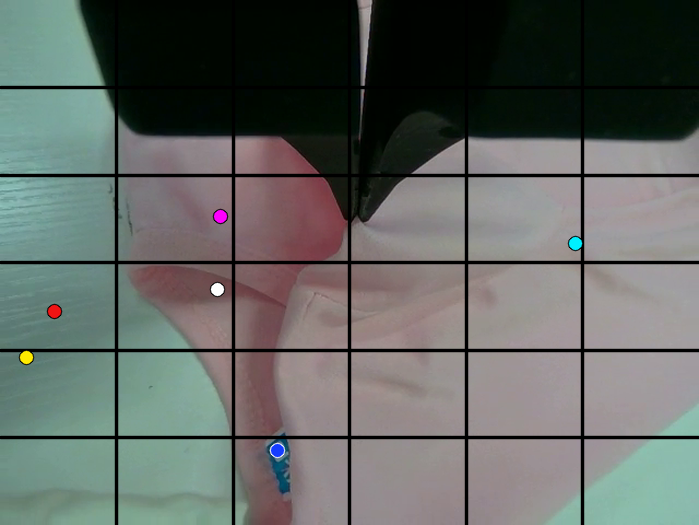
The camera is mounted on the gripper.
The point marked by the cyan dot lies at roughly 26.2 cm from the camera.
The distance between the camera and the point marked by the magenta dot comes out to 17.4 cm.
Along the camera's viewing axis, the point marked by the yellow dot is 13.7 cm out.
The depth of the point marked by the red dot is 14.4 cm.
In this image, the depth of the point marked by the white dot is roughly 16.6 cm.
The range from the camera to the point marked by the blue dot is 15.4 cm.
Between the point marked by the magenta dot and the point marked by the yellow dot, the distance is 8.1 cm.
